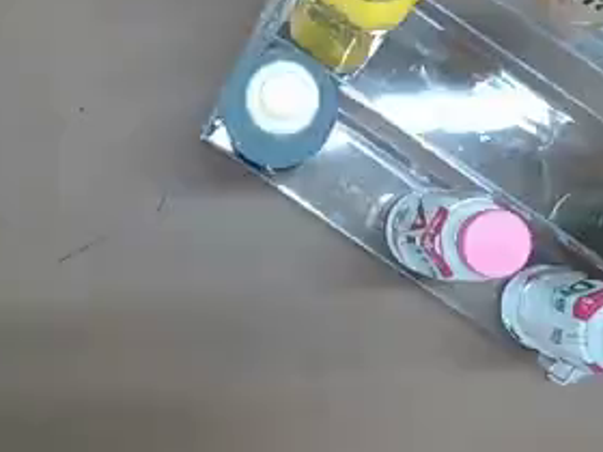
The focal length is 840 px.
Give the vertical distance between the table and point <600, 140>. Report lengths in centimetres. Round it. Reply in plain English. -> Point <600, 140> is 7 centimetres above the table.
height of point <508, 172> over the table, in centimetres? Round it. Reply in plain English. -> Point <508, 172> is 6 centimetres above the table.
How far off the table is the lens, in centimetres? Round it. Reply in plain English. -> The camera is 67 centimetres above the table.
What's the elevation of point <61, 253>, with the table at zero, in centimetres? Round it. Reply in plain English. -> Point <61, 253> is 0 centimetres above the table.
